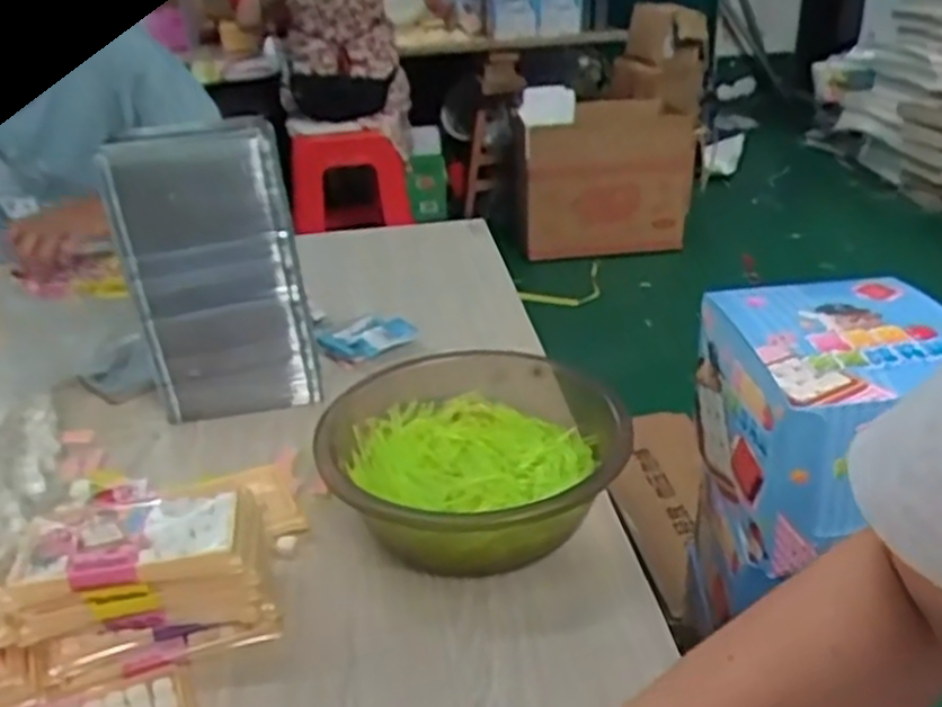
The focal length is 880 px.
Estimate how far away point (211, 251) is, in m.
0.73
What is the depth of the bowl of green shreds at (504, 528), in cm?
64.4
